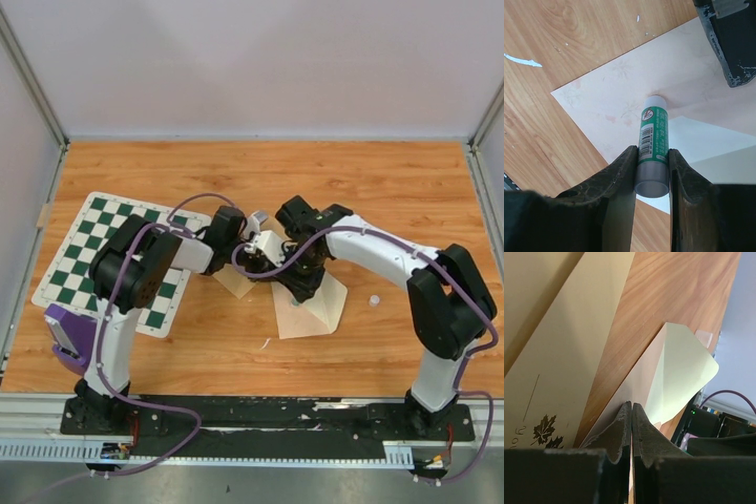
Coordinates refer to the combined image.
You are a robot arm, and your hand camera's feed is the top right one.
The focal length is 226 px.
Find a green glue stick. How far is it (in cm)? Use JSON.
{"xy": [653, 134], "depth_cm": 14.1}
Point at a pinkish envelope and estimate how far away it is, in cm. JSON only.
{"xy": [693, 79], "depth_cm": 16.4}
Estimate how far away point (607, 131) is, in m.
0.202
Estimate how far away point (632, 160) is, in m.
0.125
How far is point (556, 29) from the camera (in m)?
0.157
